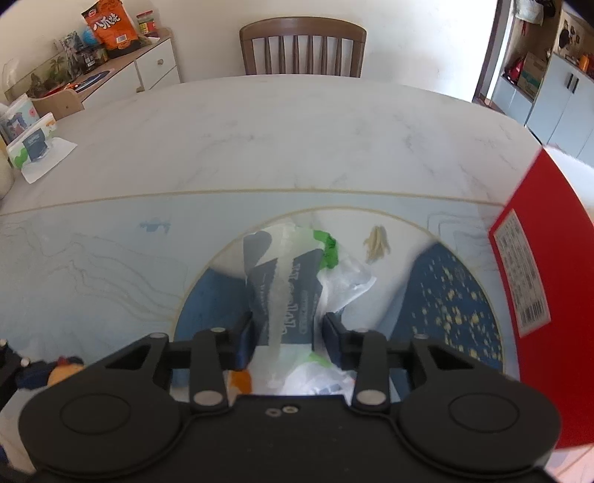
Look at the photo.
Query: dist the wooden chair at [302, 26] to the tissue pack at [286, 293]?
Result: 1.034 meters.
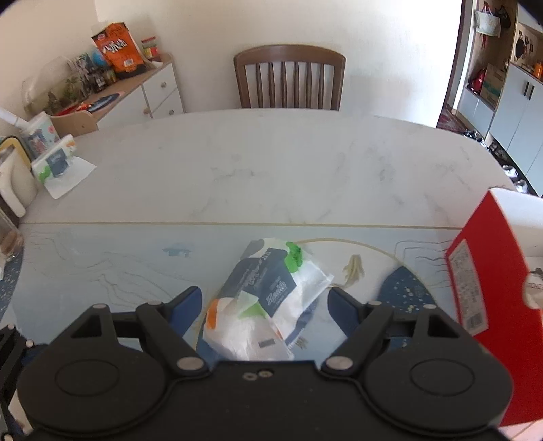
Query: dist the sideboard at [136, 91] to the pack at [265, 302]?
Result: 0.851 meters.
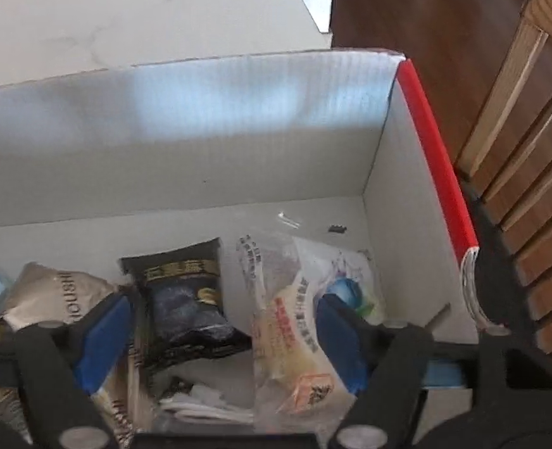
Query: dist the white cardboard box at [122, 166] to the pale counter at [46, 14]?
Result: 0.258 meters.
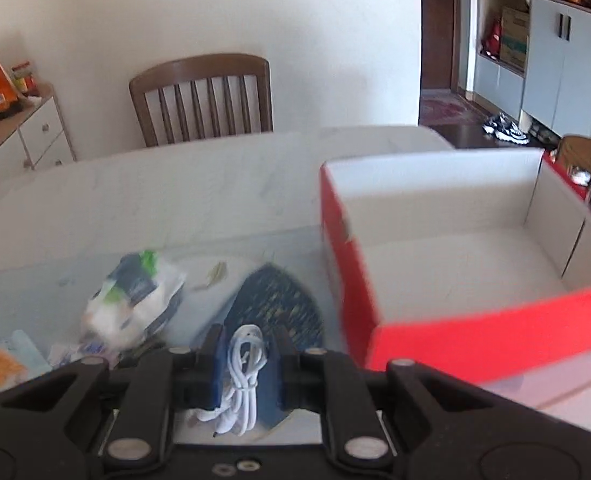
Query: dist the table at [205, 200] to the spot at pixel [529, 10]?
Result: 2.596 meters.
